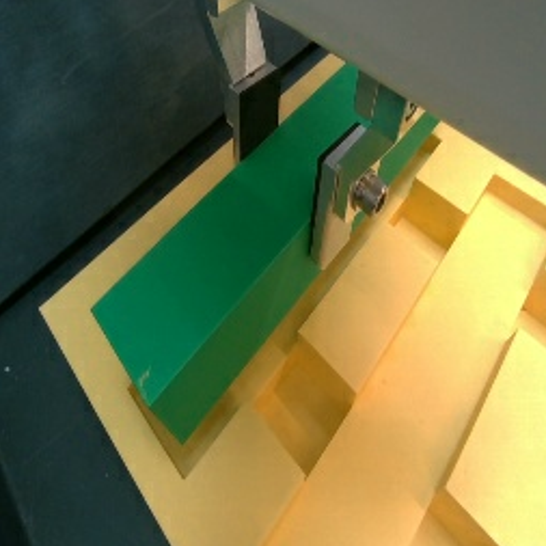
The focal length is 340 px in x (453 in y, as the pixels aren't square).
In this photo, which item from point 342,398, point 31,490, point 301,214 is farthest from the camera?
point 31,490

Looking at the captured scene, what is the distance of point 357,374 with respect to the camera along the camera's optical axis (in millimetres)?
146

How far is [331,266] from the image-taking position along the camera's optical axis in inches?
7.21

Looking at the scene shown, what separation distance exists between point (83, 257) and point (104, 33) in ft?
0.412

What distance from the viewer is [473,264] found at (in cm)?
18.1

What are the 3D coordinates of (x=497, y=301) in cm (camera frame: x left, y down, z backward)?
(-11.4, 1.1, -17.1)

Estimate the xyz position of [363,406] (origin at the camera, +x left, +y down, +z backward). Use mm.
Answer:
(-40, 44, -149)

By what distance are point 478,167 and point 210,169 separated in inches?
6.23

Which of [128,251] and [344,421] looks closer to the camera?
[344,421]

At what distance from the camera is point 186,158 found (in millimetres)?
287

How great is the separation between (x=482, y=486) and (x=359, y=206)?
92mm

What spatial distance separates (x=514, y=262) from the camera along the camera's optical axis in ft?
0.595

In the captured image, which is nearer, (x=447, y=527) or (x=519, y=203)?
(x=447, y=527)

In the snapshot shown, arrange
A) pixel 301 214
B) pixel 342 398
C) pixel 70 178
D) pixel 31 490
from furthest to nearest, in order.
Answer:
1. pixel 70 178
2. pixel 31 490
3. pixel 342 398
4. pixel 301 214

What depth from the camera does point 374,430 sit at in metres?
0.145

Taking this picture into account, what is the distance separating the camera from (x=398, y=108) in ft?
0.307

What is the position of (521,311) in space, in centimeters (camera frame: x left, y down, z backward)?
(-13.5, 1.6, -18.4)

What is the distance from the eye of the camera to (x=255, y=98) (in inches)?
5.17

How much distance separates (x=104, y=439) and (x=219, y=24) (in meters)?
0.170

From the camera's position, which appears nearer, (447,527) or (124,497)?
(447,527)

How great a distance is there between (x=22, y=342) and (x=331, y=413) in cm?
19.9

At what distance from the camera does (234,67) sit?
12.5 cm

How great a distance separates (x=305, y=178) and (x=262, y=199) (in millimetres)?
19
